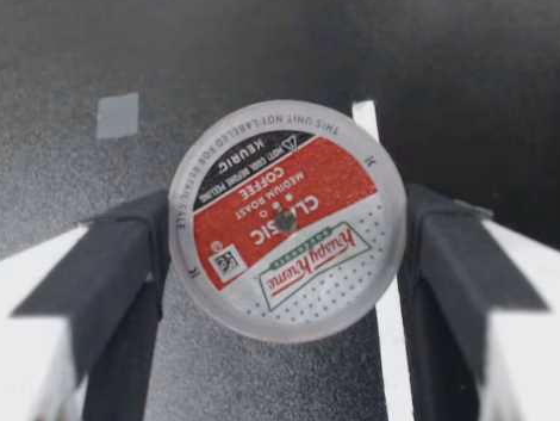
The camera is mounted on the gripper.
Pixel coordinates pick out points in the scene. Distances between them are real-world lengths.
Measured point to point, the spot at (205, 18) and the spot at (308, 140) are 0.228 m apart.
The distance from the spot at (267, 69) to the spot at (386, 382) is 0.140 m.
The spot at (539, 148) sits 0.285 m from the camera.
